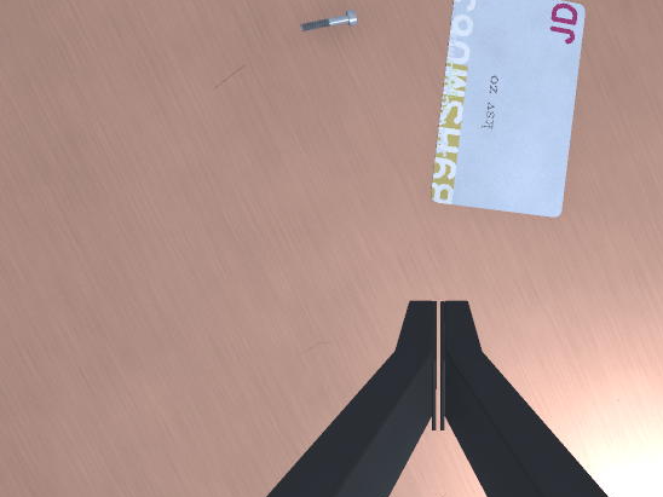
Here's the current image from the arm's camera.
(1) how far is the card located at (507, 100) in front of gripper along the direction its pointing
Tell me briefly.
Solution: Estimated 14.5 cm.
(2) How should the TCP move, along its own three axes, to reach the bolt located at (332, 21)? Answer in a sentence.
Solution: Travel 4.0 cm left, 4.2 cm up and 13.8 cm forward.
(3) Where is the spot at pixel (7, 429) relative to my fingertips, in my own frame? Reply in plain English.
Solution: 14.9 cm left, 8.3 cm down and 6.0 cm forward to reach the spot at pixel (7, 429).
(4) Where is the card located at (507, 100) vertically relative to where my hand is pointing, in the wrist camera image? Answer in a sentence.
Solution: The card located at (507, 100) is 1.1 cm up.
(5) Q: lateral offset of the card located at (507, 100) from the end effector's fingertips. Tell me briefly.
Solution: Around 2.7 cm right.
